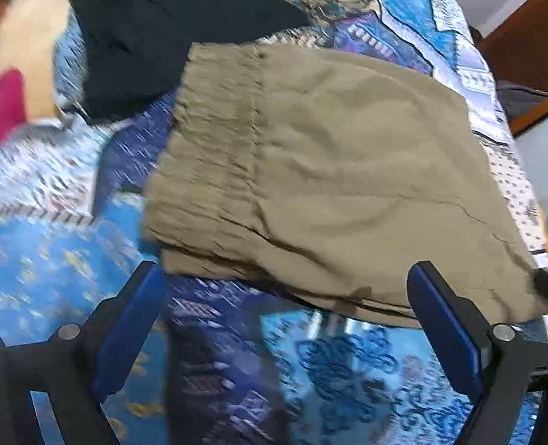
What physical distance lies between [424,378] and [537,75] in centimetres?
231.2

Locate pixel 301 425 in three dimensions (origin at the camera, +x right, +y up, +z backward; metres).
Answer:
(0.010, -0.087, -0.117)

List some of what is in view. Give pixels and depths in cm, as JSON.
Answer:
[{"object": "black garment", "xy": [159, 33], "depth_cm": 28.9}, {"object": "blue patchwork bedspread", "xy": [38, 285], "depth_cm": 17.5}]

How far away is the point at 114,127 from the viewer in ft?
0.846

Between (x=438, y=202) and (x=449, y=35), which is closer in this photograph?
(x=438, y=202)

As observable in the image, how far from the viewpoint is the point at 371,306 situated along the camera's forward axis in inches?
6.08

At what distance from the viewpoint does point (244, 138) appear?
17.6 cm

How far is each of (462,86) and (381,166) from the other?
1.455ft

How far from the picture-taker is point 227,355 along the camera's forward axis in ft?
0.445

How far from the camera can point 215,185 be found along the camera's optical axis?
153 mm

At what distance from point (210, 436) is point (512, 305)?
216mm

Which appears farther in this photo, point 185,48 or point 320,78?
point 185,48

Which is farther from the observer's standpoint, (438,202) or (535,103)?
(535,103)

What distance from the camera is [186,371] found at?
0.428 ft

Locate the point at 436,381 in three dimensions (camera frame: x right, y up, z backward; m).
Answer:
(0.085, -0.090, -0.144)

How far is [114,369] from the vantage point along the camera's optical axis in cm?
7.1

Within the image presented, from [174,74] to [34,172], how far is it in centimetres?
16.0

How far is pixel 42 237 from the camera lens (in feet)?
0.608
